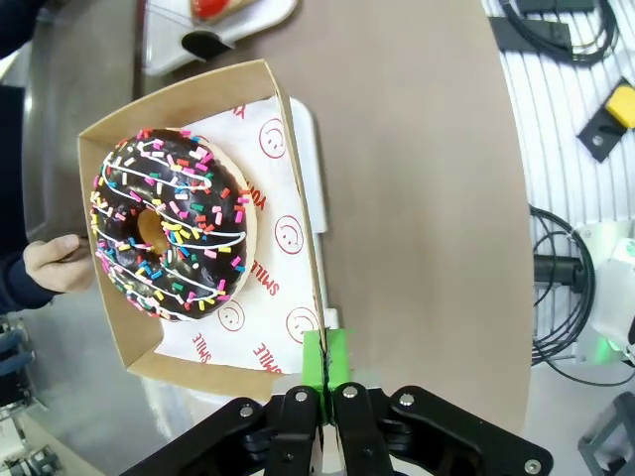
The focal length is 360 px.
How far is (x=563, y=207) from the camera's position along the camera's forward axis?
1.526ft

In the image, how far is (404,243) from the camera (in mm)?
427

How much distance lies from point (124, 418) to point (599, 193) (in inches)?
118.61

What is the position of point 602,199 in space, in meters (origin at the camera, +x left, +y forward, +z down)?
(-0.448, 0.432, -0.068)

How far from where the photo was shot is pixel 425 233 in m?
0.416

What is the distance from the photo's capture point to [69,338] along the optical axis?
244.4 centimetres

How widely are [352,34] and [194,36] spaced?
21.9 cm

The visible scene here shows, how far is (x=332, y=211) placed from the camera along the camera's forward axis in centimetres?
45.7

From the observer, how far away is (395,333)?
446mm

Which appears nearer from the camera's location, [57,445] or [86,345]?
[86,345]

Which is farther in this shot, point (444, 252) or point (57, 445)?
point (57, 445)

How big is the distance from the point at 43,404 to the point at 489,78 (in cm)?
494.8

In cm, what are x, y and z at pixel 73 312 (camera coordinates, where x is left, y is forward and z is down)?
(191.0, 234.3, 55.0)

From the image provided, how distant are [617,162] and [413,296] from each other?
0.404 meters

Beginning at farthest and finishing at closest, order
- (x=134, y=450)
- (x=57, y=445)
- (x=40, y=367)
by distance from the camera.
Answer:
1. (x=57, y=445)
2. (x=40, y=367)
3. (x=134, y=450)

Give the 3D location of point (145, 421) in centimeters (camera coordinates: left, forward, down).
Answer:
(122.3, 214.4, 127.9)

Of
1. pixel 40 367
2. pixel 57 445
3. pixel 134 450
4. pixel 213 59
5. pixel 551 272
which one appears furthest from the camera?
pixel 57 445

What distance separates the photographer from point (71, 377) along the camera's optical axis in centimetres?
255.2

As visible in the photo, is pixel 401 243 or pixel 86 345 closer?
pixel 401 243

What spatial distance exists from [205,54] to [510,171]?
18.00 inches

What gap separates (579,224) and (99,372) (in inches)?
116.98

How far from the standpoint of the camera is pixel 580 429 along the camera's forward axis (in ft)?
3.423

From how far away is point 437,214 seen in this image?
407 millimetres
